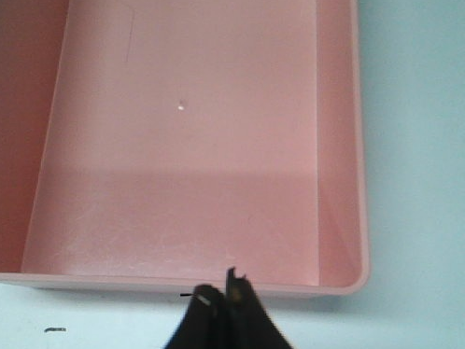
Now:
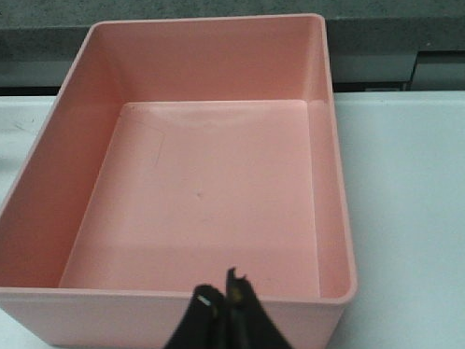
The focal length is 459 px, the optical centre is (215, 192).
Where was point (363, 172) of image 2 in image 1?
[377, 68]
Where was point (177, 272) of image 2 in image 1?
[162, 202]
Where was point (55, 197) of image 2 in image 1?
[7, 123]
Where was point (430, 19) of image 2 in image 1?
out of view
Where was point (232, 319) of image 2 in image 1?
on the gripper
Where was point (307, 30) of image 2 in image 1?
out of view
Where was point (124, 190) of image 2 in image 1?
[91, 95]
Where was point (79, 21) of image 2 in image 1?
out of view
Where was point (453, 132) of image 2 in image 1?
out of view
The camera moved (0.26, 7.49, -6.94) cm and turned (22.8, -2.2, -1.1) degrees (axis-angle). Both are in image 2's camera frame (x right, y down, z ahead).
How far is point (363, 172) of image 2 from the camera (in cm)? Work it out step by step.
Same point in image 1: (377, 68)
Lens distortion: small
Without the rotation = (377, 68) rotated by (-22.8, 2.2, 1.1) degrees = (394, 257)
Shift in y = 257 - 172 = 85 px
Pixels from centre = 257 - 192 = 65 px
Depth = (focal length × move down - pixels from centre × move ahead) / shift = (459 × 7.49 - 65 × (-6.94)) / 85 = (3437.91 - (-451.1)) / 85 = 3889.01 / 85 = 45.8 cm
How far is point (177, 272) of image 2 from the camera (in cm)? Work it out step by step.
Same point in image 1: (162, 202)
Lens distortion: small
Without the rotation = (162, 202) rotated by (-22.8, 2.2, 1.1) degrees = (174, 395)
Shift in y = 395 - 272 = 123 px
Pixels from centre = 395 - 192 = 203 px
Depth = (focal length × move down - pixels from centre × move ahead) / shift = (459 × 7.49 - 203 × (-6.94)) / 123 = (3437.91 - (-1408.82)) / 123 = 4846.73 / 123 = 39.4 cm
